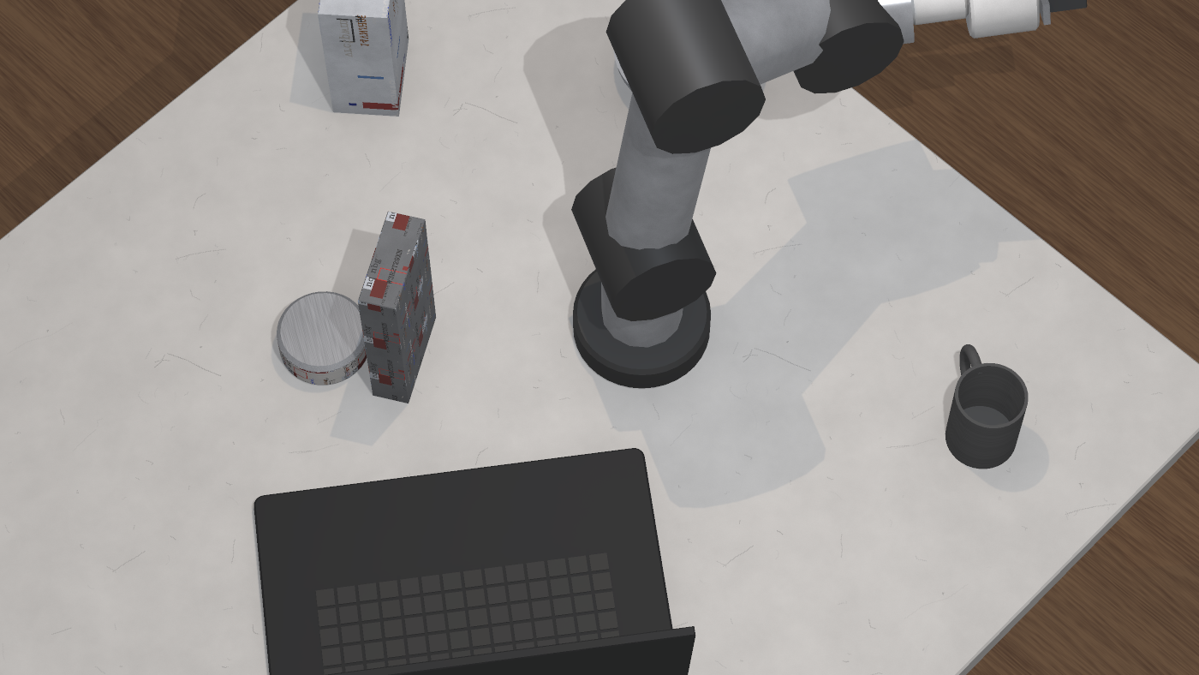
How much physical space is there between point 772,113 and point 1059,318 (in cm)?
35.0

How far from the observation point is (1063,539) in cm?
263.4

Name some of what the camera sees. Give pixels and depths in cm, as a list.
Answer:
- laptop (471,574): 260.5 cm

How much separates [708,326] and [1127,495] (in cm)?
41.4

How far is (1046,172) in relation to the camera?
12.763 feet

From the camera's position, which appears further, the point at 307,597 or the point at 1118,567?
the point at 1118,567

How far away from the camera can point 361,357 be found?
270.2cm

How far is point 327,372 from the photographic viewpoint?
2683mm

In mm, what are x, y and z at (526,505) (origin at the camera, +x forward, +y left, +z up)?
(2638, 67, -153)

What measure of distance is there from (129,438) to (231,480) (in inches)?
4.19

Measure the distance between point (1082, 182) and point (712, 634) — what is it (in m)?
1.479

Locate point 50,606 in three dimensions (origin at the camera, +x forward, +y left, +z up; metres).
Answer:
(2.606, 0.493, -0.241)

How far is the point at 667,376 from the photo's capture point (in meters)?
2.691

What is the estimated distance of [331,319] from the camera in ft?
8.867

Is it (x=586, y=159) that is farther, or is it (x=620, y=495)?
(x=586, y=159)

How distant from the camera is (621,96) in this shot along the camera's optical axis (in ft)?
9.377

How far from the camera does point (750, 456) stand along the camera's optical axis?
8.771 feet

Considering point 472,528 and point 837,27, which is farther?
point 472,528
